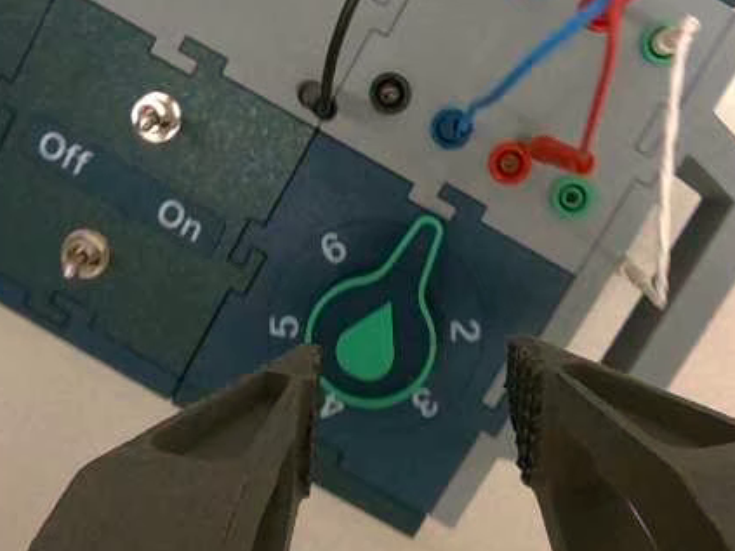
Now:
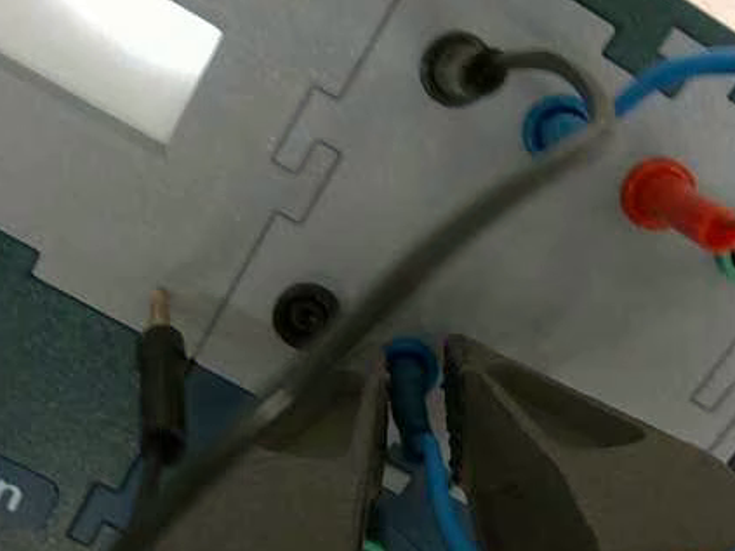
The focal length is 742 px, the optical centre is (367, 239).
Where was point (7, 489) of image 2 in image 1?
[192, 224]
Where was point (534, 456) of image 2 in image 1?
on the gripper
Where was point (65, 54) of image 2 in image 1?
out of view
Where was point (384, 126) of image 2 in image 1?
out of view
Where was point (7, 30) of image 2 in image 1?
out of view
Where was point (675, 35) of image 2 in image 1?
out of view
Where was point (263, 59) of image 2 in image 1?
out of view
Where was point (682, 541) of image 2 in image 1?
on the gripper
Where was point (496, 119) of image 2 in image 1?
out of view
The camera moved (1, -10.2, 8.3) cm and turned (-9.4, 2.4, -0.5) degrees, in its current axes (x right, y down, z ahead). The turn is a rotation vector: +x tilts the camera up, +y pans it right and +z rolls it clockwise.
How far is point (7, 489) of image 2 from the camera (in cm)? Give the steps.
Match in image 1: (192, 224)
Lens distortion: small
Corrected for the turn = (192, 224) rotated by (9.4, -2.4, 0.5) degrees = (156, 98)
Parallax in y = 98 - 489 = -391 px
Pixels from centre = 98 - 239 = -141 px
Depth = (focal length · move down - pixels from centre · move ahead) / parallax = (742 · (-10.2) - (-141) · 8.3) / (-391) = (-7568.4 - (-1170.3)) / (-391) = -6398.1 / (-391) = 16.4 cm
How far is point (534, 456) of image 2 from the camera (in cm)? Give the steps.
Match in image 1: it moves with the camera, so can't triangulate
Estimated depth ≈ 8.8 cm
